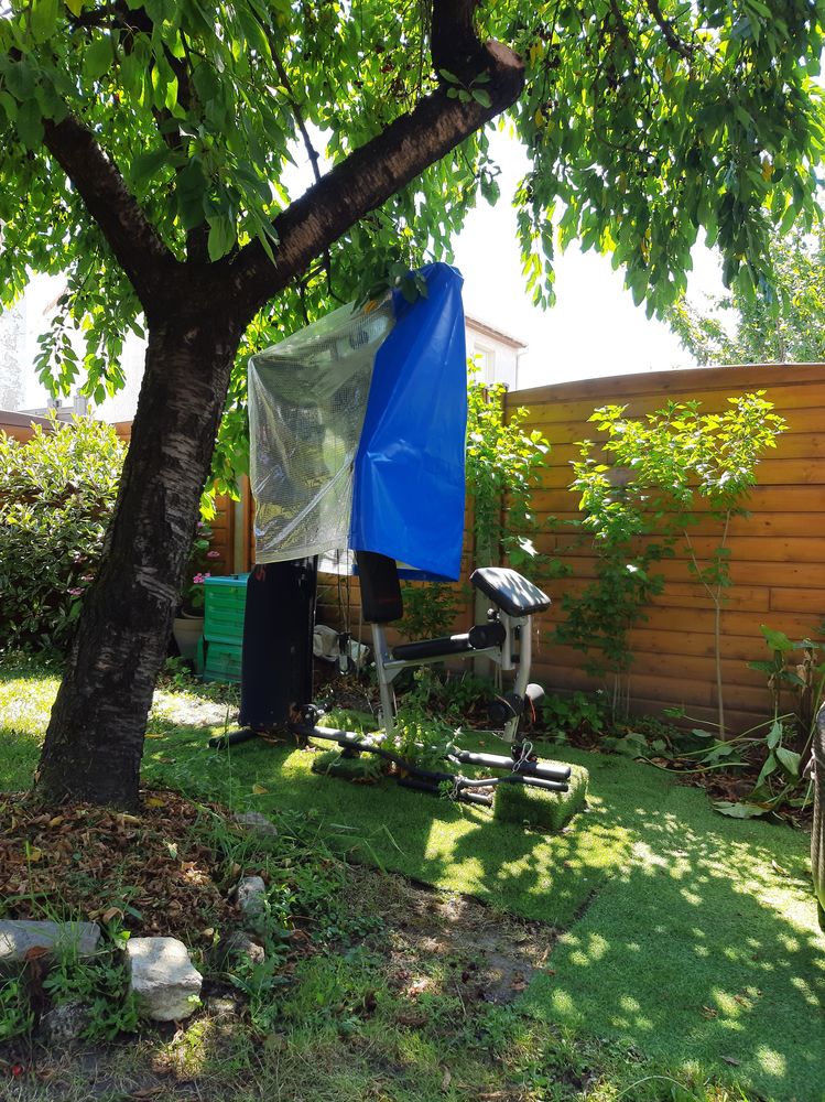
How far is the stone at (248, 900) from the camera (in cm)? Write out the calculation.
Opposite edges: (250, 876), (250, 920)
True size ~ 11.5 cm
Apparent size = 920 - 876 = 44 px
Focal length ~ 860 px
Distance = focal length * true size / apparent size = 860 * 11.5 / 44 = 224.8 cm
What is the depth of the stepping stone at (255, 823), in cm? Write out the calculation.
Opposite edges: (237, 813), (275, 836)
True size ~ 15.9 cm
Apparent size = sqrt((275 - 237)**2 + (836 - 813)**2) = 44 px
Distance = focal length * true size / apparent size = 860 * 15.9 / 44 = 310.8 cm
